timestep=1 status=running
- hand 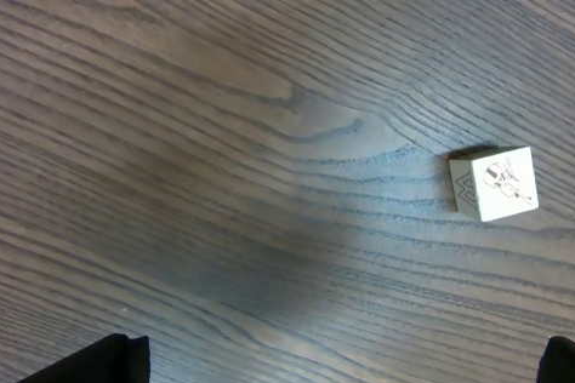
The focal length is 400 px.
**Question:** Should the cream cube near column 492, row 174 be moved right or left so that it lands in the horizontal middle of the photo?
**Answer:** left

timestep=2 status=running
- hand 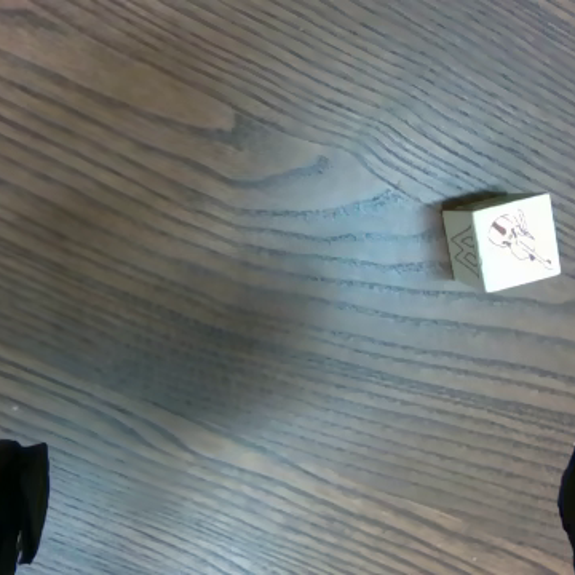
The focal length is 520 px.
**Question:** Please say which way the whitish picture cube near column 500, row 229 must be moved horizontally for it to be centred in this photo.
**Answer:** left

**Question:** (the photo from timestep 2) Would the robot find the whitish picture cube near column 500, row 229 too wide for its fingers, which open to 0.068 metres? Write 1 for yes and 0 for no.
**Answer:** 0

